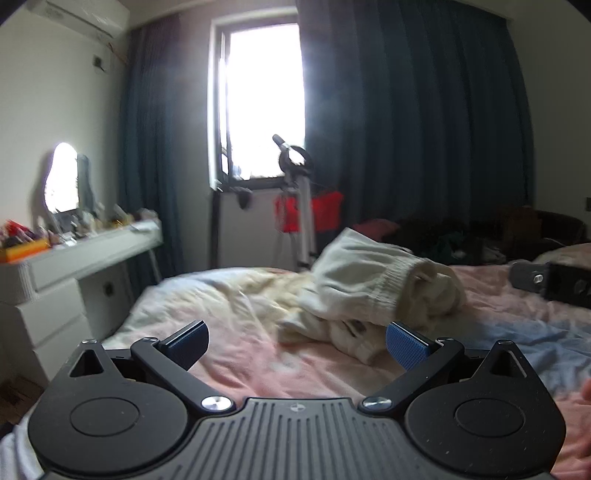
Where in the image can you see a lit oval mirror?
(61, 177)

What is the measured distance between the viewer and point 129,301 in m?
1.86

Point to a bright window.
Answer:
(266, 99)

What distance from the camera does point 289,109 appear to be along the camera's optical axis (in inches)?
67.85

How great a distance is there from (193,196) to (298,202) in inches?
38.74

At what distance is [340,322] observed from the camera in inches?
17.80

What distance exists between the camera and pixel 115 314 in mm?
1678

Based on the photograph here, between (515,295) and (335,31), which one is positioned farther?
(335,31)

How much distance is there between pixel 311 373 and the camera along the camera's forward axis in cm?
37.5

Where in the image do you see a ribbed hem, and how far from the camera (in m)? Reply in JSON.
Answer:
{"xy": [394, 286], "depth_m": 0.418}

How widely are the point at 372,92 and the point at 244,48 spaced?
40.50 inches

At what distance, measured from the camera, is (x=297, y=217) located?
137.0 cm

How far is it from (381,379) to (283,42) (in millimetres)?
2159

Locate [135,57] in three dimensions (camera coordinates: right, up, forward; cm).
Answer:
(-132.3, 162.9, 148.2)

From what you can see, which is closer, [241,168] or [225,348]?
[225,348]

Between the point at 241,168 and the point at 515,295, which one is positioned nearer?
the point at 515,295

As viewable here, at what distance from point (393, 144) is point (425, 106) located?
367mm

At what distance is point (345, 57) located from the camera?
4.843 ft

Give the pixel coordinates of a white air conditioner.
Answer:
[77, 16]

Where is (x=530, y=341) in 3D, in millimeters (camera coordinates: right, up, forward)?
(421, -150, 355)

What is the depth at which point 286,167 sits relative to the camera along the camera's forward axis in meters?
1.21
